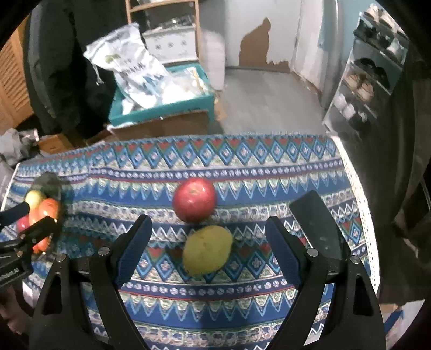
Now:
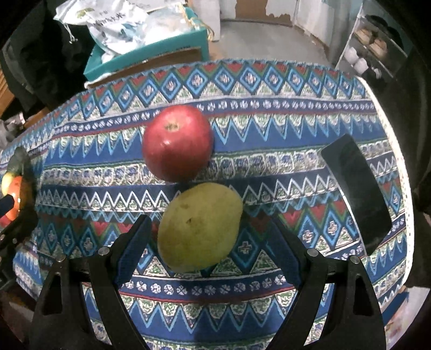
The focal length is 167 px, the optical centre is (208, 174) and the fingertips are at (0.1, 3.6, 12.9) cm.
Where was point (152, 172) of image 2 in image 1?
[178, 217]
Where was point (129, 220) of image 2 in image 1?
[158, 246]
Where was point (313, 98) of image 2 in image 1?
[289, 164]
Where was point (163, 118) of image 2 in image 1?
[187, 185]
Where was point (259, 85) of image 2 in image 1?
[249, 157]
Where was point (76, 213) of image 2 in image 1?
[114, 238]
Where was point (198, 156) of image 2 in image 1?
[208, 210]
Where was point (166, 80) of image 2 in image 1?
[185, 149]
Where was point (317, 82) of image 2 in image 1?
[294, 150]
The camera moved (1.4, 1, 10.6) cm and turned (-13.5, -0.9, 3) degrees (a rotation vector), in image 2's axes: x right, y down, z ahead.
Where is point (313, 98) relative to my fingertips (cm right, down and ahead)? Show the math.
Same point in image 1: (289, 164)
Lens distortion: too large to triangulate
Estimated depth: about 19.1 cm
Right of the camera: about 15.4 cm
Down from the camera: about -11.2 cm
From the fingertips = (right, down, depth) - fingertips = (15.4, -11.2, 19.1) - (0.1, 3.6, 12.9) = (15.3, -14.8, 6.2) cm
Would closing now pinch that exact spot? no
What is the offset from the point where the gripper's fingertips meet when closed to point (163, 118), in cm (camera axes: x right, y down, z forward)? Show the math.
Same point in image 1: (187, 185)
Lens distortion: too large to triangulate
Estimated depth: about 13.5 cm
Right of the camera: about -3.9 cm
Down from the camera: about -4.8 cm
From the fingertips = (right, down, depth) - fingertips = (-3.9, -4.8, 13.5) - (0.1, 3.6, 12.9) = (-4.0, -8.4, 0.6) cm
Would closing now pinch that exact spot? no
